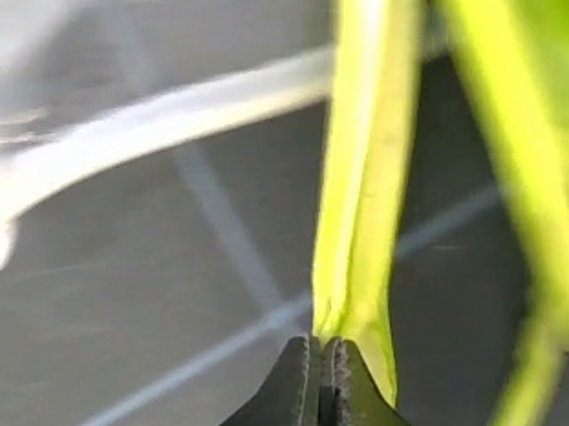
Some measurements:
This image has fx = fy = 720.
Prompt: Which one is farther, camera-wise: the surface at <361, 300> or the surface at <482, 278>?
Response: The surface at <482, 278>.

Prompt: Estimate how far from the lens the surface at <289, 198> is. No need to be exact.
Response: About 193 millimetres.

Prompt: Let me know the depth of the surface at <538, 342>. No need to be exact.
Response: About 176 millimetres.

